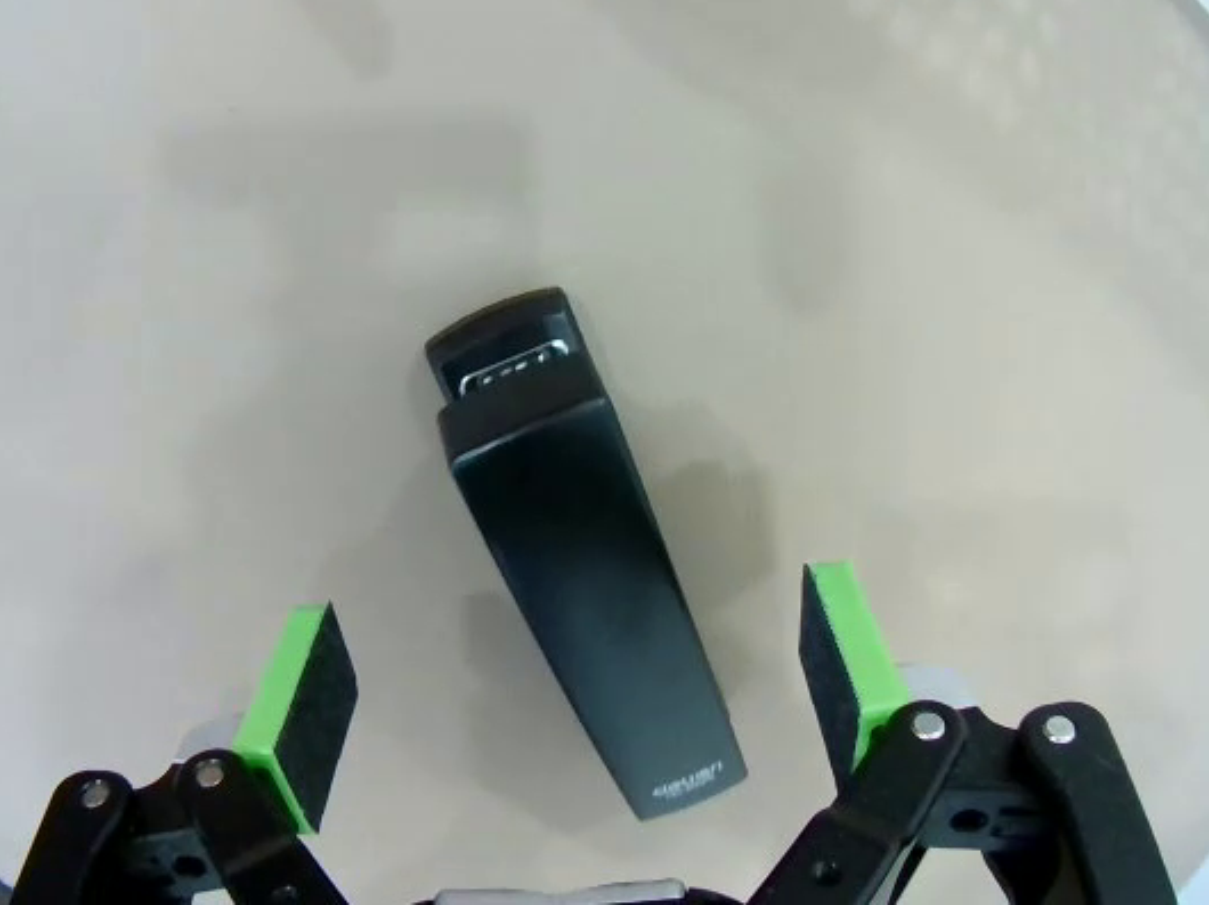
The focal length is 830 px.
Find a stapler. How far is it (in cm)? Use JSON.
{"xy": [580, 566], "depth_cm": 13.4}
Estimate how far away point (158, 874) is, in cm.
8.8
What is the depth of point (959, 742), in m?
0.08
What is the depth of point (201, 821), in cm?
8.4
